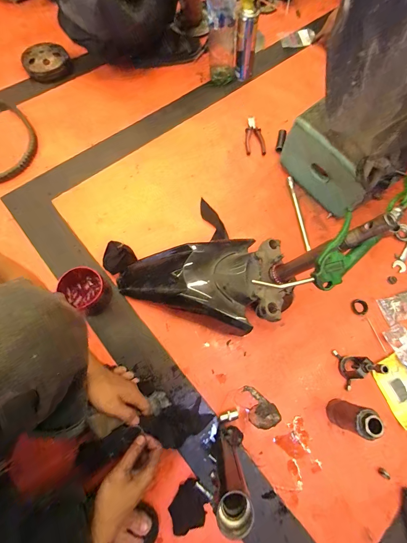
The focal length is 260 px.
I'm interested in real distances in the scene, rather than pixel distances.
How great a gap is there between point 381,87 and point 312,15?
102.0 centimetres

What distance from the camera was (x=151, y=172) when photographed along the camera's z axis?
826 millimetres

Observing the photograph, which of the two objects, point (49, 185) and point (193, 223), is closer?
point (193, 223)

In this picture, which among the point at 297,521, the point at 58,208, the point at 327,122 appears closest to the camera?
the point at 297,521

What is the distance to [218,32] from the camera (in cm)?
99.3

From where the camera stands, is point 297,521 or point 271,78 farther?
point 271,78

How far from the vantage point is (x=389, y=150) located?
1.693ft

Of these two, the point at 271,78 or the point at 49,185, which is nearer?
the point at 49,185

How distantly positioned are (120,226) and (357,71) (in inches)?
26.95

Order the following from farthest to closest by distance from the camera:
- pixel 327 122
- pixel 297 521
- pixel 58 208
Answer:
pixel 58 208
pixel 327 122
pixel 297 521

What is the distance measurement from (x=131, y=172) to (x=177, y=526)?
0.869m

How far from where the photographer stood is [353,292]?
0.682 m

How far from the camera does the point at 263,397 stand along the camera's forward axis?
0.622 m

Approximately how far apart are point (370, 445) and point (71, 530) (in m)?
0.580

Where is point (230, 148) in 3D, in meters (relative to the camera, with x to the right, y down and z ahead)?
(0.095, -0.412, 0.846)

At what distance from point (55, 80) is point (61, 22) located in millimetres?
183

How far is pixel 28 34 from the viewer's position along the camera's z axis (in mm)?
1130

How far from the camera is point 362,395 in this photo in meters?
0.609

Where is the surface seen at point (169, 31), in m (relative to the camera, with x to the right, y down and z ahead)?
(-0.122, -0.913, 0.967)

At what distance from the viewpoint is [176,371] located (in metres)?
0.645

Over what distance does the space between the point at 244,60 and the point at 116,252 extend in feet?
2.670

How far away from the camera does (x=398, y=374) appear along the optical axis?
61.9 cm

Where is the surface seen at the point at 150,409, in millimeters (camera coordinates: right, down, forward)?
(-99, 265, 546)
